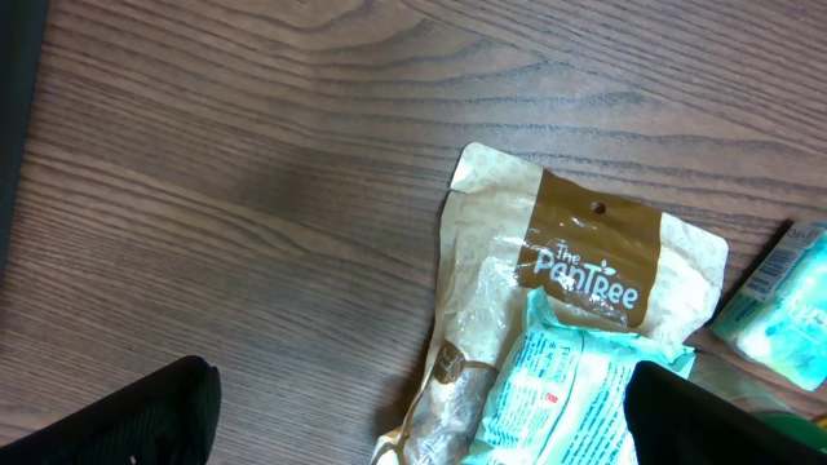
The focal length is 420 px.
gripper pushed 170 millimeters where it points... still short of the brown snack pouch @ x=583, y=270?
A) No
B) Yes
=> A
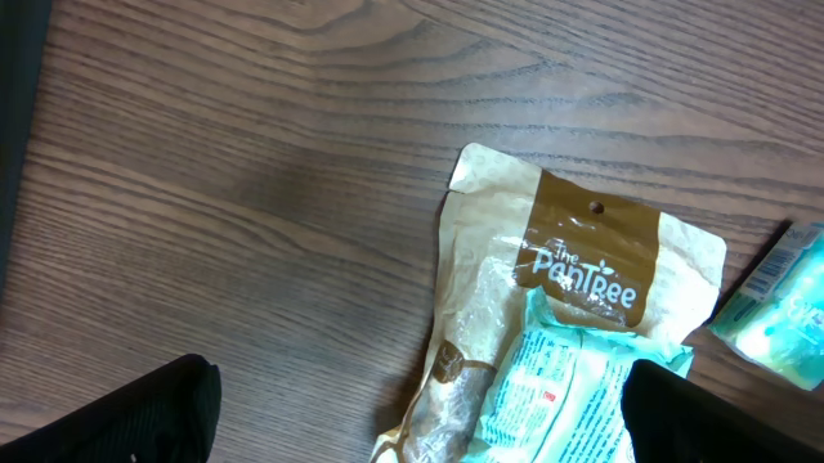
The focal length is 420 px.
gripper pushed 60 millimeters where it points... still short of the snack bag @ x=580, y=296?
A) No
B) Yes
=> B
